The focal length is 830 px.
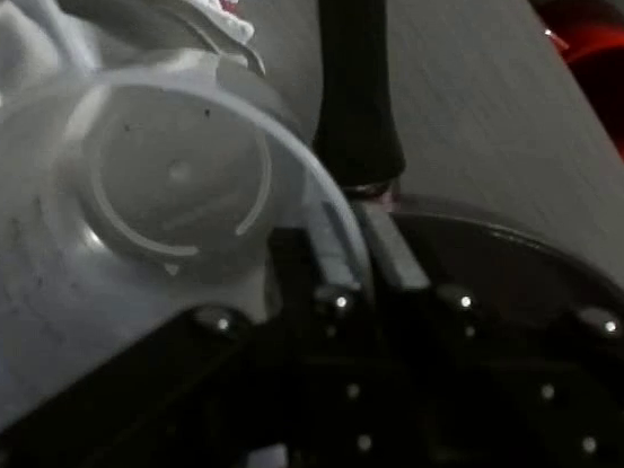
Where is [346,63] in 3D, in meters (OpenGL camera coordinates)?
(0.013, 0.064, -0.312)

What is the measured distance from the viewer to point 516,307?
41.3cm

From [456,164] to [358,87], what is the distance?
0.13 meters

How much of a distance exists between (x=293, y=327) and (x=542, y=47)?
12.05 inches

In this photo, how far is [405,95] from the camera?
0.41 m

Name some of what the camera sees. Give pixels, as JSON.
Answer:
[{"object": "transparent jar", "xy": [93, 257]}]

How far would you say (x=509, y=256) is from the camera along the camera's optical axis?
1.318ft

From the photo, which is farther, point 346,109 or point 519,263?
point 519,263

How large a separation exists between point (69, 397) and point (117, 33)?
255mm

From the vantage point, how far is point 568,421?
0.10 metres

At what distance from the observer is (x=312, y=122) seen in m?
0.42

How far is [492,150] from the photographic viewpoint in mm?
433

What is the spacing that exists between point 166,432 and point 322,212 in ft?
0.24

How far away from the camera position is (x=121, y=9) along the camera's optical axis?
32.7cm

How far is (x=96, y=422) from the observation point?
0.10 meters

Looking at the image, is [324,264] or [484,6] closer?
[324,264]

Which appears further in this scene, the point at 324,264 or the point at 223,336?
the point at 324,264

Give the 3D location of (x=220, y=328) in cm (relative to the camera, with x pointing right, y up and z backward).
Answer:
(-1.3, -1.3, -11.9)
